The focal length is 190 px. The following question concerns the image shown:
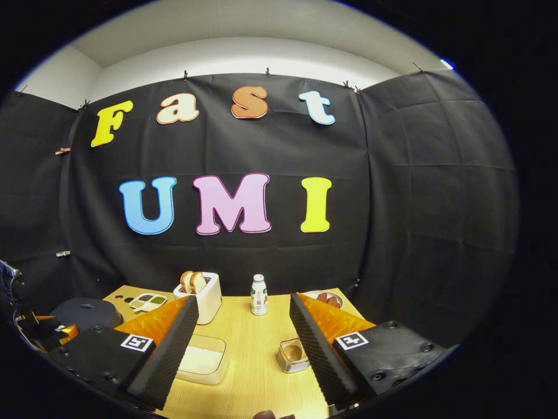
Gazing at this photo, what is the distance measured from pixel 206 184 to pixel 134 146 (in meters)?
0.48

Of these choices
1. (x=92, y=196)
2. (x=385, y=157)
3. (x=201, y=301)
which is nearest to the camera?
(x=201, y=301)

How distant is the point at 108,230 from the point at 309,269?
1.11 metres

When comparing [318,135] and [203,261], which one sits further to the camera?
[318,135]

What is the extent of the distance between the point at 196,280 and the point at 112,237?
0.59 m

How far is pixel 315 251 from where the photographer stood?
966 mm

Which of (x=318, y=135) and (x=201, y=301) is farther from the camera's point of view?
(x=318, y=135)

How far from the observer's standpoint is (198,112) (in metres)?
0.80

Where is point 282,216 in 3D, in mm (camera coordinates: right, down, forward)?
(19, 40, 919)

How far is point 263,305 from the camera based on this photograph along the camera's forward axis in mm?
623

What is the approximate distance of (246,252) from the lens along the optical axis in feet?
2.89

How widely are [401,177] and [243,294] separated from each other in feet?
3.70

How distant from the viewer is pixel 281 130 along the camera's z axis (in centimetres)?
91.9

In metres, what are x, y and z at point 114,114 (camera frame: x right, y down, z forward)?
(-0.936, -0.678, 0.641)

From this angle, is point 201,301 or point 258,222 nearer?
point 201,301

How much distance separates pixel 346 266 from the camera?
1021mm

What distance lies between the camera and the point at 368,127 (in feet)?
3.39

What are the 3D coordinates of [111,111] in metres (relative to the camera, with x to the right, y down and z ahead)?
(-0.960, -0.709, 0.628)

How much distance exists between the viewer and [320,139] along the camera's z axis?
0.97 metres

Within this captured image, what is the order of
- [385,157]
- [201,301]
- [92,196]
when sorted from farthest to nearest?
[385,157] → [92,196] → [201,301]

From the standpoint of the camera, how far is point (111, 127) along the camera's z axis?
0.65m

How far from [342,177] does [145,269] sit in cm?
121.0

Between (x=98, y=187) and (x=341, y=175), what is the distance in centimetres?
135.1
